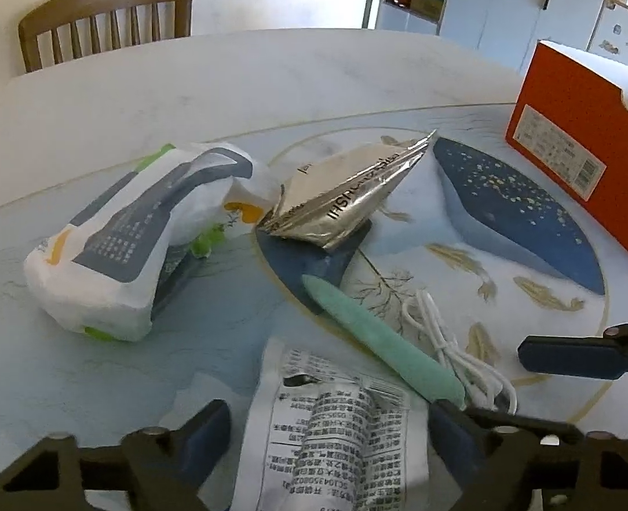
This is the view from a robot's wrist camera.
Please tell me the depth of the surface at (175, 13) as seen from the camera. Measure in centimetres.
The camera is 96.8 cm from the surface at (175, 13).
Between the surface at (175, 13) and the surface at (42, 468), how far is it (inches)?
About 45.9 in.
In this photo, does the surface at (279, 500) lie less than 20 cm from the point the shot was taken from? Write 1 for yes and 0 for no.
1
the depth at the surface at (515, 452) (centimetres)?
About 8.0 cm.
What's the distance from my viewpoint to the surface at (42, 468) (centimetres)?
Estimated at 7.1 cm.
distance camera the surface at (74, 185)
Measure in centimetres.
26.6 cm.
